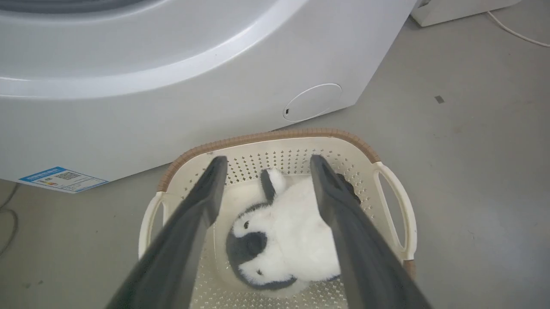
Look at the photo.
Which is closer: point column 306, row 276, point column 50, row 16?
Checking point column 306, row 276 against point column 50, row 16, the one with less depth is point column 50, row 16.
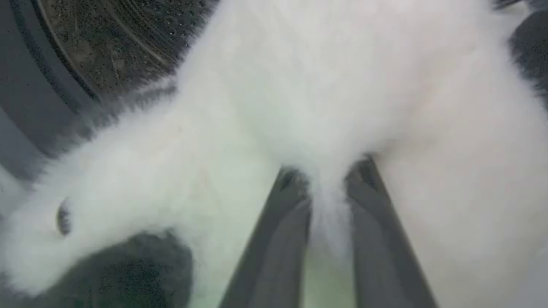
Which is closer: point column 27, row 116, point column 65, row 108?
Checking point column 27, row 116 against point column 65, row 108, the one with less depth is point column 27, row 116.
